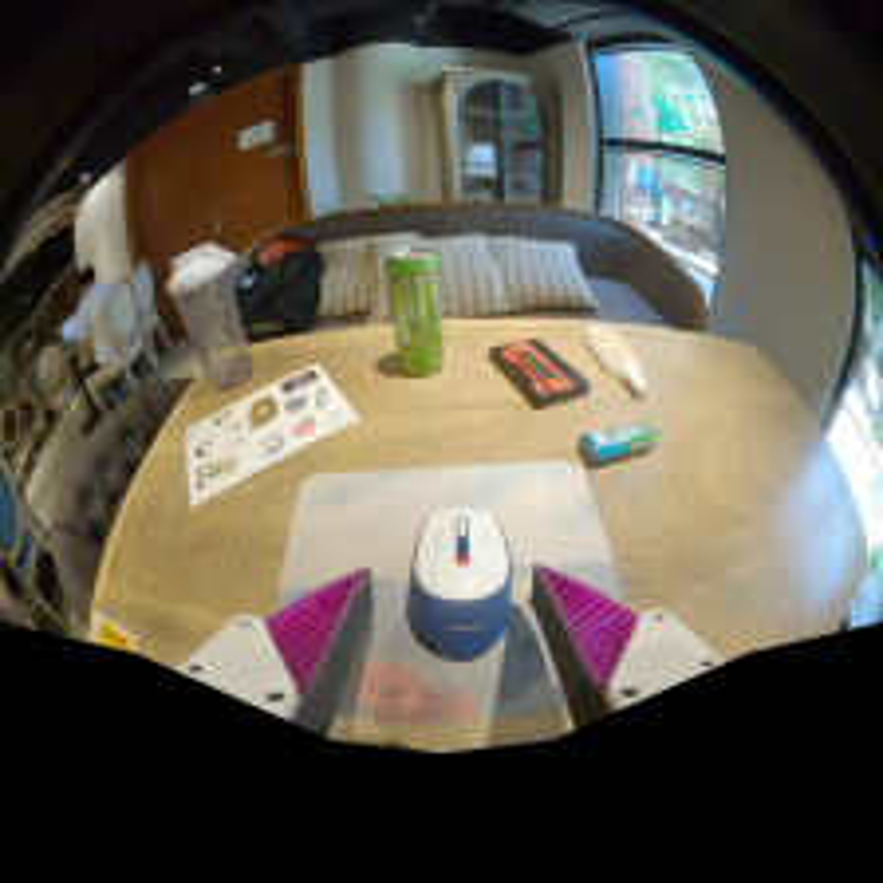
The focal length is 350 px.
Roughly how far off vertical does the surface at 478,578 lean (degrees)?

88

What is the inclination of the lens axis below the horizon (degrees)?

45

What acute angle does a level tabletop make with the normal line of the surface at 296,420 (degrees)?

90

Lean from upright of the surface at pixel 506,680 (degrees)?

89

